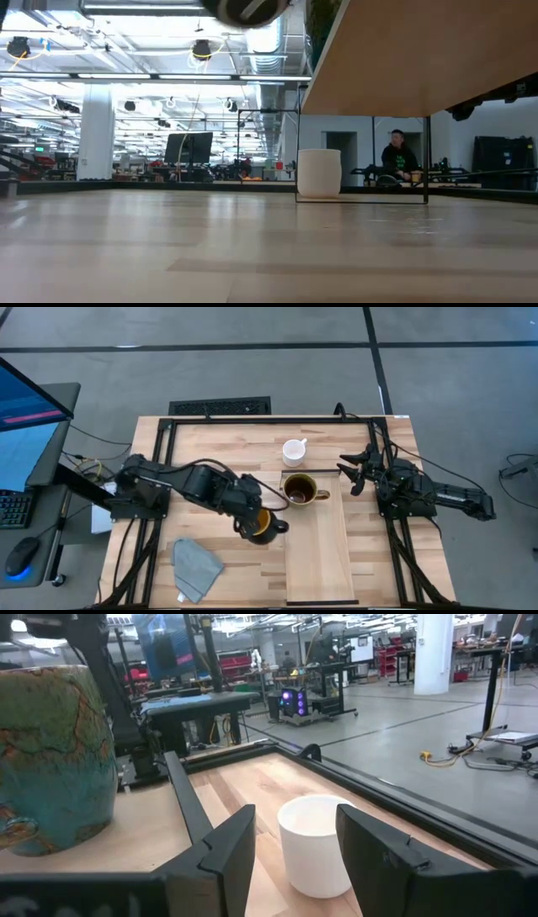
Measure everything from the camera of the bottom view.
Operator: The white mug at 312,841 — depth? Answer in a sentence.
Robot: Along the camera's viewing axis, the white mug at 312,841 is 0.272 m out.
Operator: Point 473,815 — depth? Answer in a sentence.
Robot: Along the camera's viewing axis, point 473,815 is 1.947 m out.
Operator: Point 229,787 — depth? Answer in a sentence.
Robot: Along the camera's viewing axis, point 229,787 is 0.624 m out.
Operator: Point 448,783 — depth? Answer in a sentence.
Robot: Along the camera's viewing axis, point 448,783 is 2.395 m out.
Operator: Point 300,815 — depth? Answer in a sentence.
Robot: Along the camera's viewing axis, point 300,815 is 0.326 m out.
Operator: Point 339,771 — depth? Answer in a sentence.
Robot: Along the camera's viewing axis, point 339,771 is 0.605 m out.
